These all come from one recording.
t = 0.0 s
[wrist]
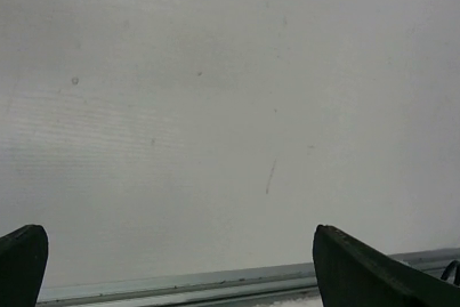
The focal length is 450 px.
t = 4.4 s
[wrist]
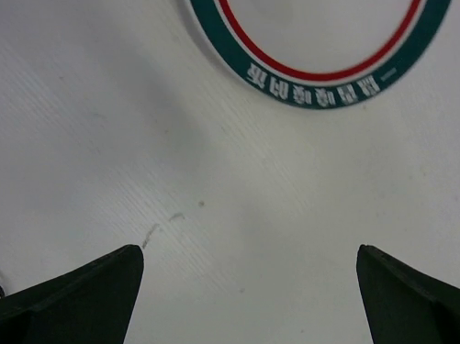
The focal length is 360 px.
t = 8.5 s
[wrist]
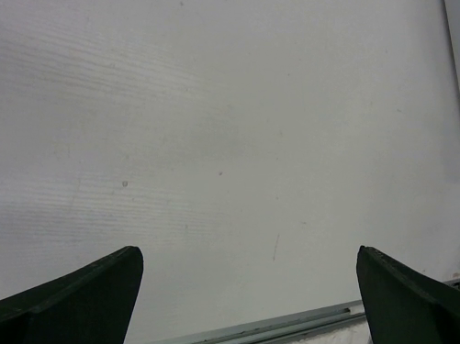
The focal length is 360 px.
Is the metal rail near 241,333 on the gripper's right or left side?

left

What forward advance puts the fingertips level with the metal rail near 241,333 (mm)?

about 65 mm

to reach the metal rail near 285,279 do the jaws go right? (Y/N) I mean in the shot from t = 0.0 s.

Y

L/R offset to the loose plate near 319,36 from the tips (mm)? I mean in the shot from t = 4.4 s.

47 mm right

